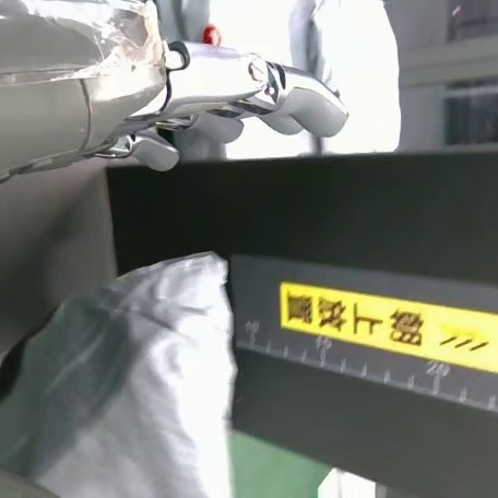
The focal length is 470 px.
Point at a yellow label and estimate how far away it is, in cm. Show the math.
Pixel: (437, 333)
Edges: (388, 350), (396, 298)
Apparent size = √((396 - 388)² + (350 - 298)²) = 53 px
Real size ≈ 2.2 cm
Distance from the camera = focal length × real size / apparent size = 470 × 2.2 / 53 = 19.5 cm
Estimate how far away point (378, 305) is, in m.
0.193
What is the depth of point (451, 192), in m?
0.168
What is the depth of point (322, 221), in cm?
20.2
